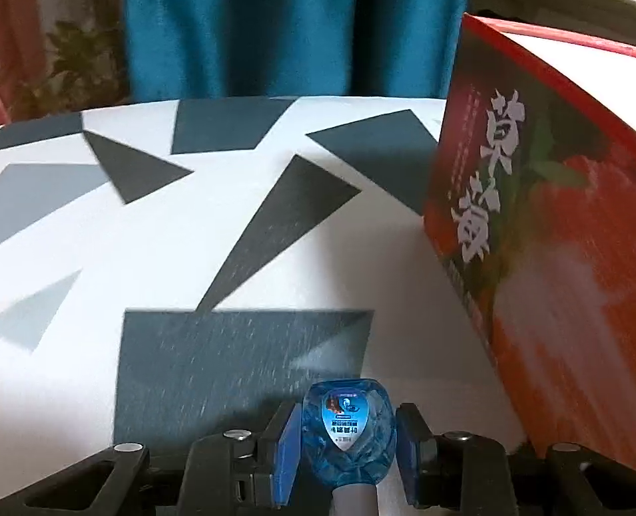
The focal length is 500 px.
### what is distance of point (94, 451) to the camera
Approx. 7.0 in.

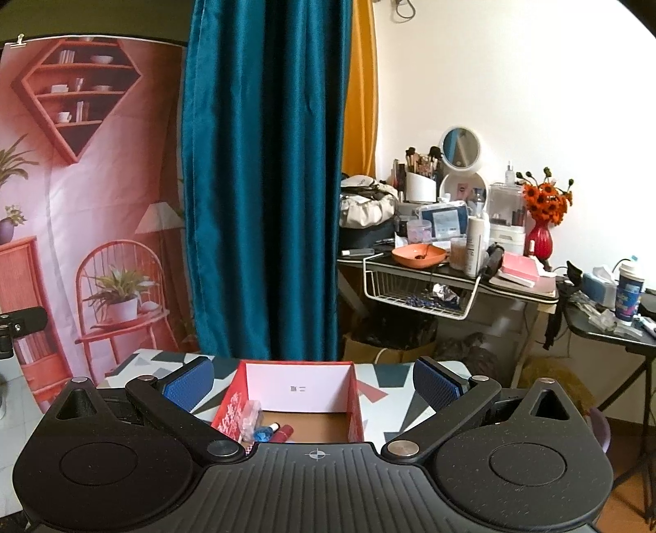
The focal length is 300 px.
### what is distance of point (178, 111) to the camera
Approx. 44.8 in.

